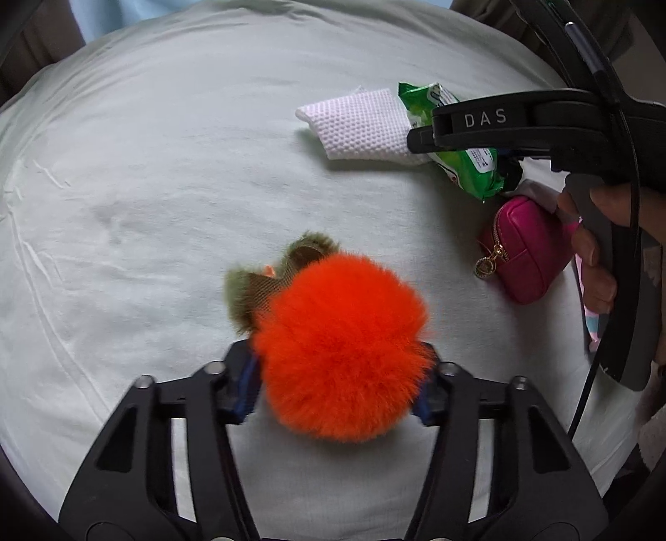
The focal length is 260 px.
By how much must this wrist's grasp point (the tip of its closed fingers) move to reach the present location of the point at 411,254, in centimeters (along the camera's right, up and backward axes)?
(4.8, 3.7, -2.2)

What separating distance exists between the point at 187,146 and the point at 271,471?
218mm

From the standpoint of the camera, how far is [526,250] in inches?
5.09

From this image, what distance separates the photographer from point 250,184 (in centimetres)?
15.3

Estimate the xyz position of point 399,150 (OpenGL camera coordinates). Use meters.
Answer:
(0.047, 0.076, -0.166)

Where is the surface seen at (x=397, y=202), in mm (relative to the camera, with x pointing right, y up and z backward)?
(42, 36, -163)

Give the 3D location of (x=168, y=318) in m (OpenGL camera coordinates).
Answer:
(-0.091, -0.033, -0.119)

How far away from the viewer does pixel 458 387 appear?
0.06 m

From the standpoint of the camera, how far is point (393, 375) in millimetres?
70

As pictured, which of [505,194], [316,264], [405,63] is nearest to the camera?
[316,264]

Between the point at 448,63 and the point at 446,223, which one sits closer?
the point at 446,223

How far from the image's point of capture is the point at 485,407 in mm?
59

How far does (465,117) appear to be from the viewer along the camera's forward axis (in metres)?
0.08

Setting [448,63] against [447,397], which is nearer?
[447,397]

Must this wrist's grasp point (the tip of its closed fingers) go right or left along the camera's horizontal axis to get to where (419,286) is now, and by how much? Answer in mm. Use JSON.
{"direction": "right", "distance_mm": 52}

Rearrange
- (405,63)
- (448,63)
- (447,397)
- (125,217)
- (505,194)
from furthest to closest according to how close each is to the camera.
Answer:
(448,63) > (405,63) > (505,194) > (125,217) > (447,397)

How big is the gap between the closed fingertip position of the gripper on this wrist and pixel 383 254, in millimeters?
51

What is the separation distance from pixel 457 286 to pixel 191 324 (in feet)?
0.52

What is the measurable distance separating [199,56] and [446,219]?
1.039 ft

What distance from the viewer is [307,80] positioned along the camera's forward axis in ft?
0.64

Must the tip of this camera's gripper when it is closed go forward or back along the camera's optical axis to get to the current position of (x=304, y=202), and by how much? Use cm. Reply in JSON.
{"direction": "forward", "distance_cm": 2.3}

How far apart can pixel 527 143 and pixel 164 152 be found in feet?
0.72

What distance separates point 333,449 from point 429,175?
0.19 m

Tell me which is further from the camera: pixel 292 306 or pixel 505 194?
pixel 505 194

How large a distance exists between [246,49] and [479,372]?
371 millimetres

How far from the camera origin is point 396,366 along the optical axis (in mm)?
71

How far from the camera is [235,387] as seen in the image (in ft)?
0.23
